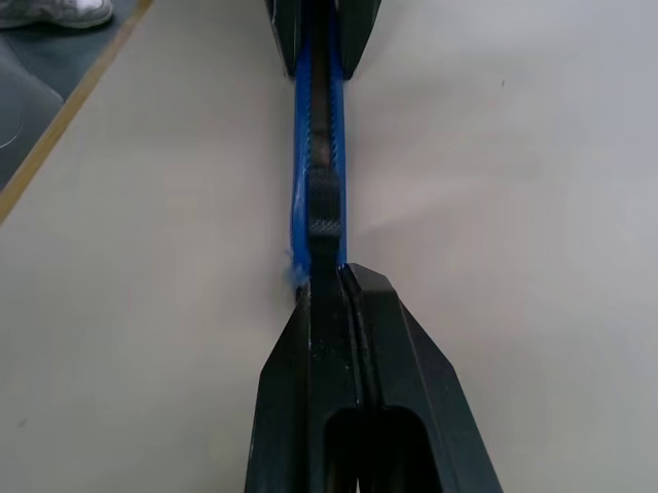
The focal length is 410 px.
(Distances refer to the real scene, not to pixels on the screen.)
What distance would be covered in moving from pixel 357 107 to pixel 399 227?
38 mm

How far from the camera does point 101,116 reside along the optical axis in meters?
0.110

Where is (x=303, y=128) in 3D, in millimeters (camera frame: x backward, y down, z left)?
(-108, -31, 6)

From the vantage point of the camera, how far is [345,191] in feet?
0.353

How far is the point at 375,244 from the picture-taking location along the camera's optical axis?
10.6 cm

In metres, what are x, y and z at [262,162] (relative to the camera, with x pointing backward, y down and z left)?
(-0.106, -0.022, 0.016)

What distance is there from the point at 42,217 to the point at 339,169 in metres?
0.075

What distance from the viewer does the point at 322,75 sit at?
116mm

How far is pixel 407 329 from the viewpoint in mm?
67

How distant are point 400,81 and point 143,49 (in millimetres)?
76

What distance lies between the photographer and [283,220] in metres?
0.103

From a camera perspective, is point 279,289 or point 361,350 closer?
point 361,350

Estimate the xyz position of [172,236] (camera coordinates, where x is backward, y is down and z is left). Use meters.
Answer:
(-0.099, -0.002, 0.037)

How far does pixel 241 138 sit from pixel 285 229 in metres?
0.028

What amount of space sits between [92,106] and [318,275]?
8.1 centimetres

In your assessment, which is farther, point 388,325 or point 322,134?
point 322,134

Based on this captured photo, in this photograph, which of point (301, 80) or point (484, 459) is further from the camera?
point (301, 80)

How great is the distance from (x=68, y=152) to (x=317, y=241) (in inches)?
2.78

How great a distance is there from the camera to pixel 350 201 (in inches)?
4.30

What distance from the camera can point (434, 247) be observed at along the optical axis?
0.107m

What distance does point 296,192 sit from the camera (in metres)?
0.100
